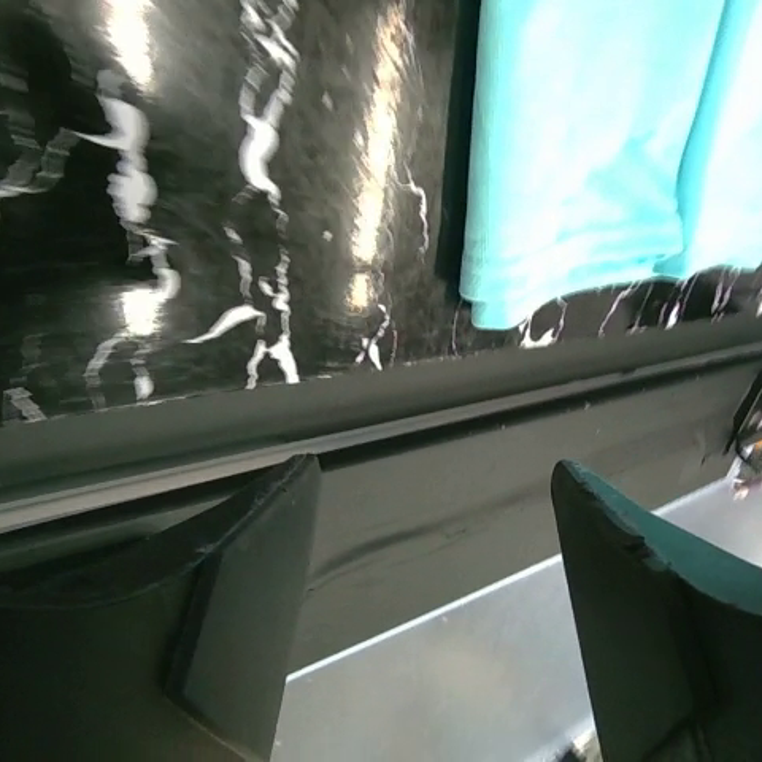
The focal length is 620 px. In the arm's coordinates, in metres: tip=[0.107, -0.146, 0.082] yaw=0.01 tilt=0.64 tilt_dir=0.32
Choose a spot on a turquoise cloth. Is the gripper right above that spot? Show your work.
Turquoise cloth: pixel (651, 134)
Where the gripper would land: (293, 317)
Offset right in the picture ≈ 0.155 m
Offset up in the picture ≈ 0.034 m
Picture right, in the arm's axes = (cos(yaw), sin(yaw)) = (cos(0.01), sin(0.01)) = (1.000, 0.010)
Picture up, in the arm's axes = (-sin(yaw), cos(yaw)) = (-0.010, 1.000)
Move = offset right × picture right + offset up × picture up = 0.155 × (1.000, 0.010) + 0.034 × (-0.010, 1.000) = (0.155, 0.036) m
Goal = tip + move = (0.107, -0.146) + (0.155, 0.036) = (0.262, -0.110) m
Length of the move = √(0.155² + 0.036²) = 0.159 m
Lined up (within 0.02 m)? 0.159 ≥ 0.02, so no
